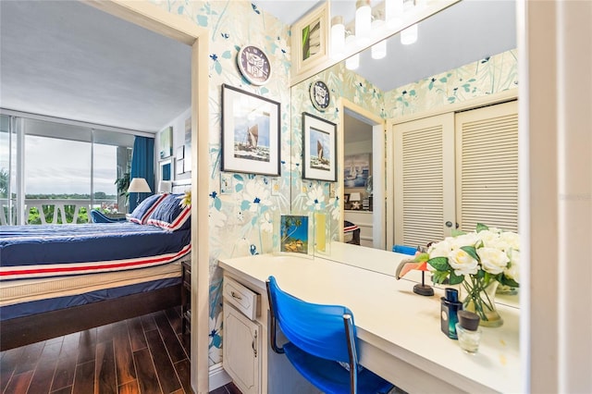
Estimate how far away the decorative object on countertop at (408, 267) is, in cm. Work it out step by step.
Edges: (419, 246), (419, 295)
True size ≈ 19.9 cm
Size in pixels = 295 − 246 = 49 px
Focal length ≈ 240 px
Depth = focal length × true size / size in pixels = 240 × 19.9 / 49 = 97.5 cm
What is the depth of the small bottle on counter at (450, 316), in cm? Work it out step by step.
Edges: (452, 288), (451, 339)
True size ≈ 14.7 cm
Size in pixels = √((452 − 451)² + (339 − 288)²) = 51 px
Depth = focal length × true size / size in pixels = 240 × 14.7 / 51 = 69.2 cm
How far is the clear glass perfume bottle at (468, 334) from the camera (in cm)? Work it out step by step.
Edges: (468, 310), (468, 352)
True size ≈ 10.7 cm
Size in pixels = 352 − 310 = 42 px
Depth = focal length × true size / size in pixels = 240 × 10.7 / 42 = 61.1 cm
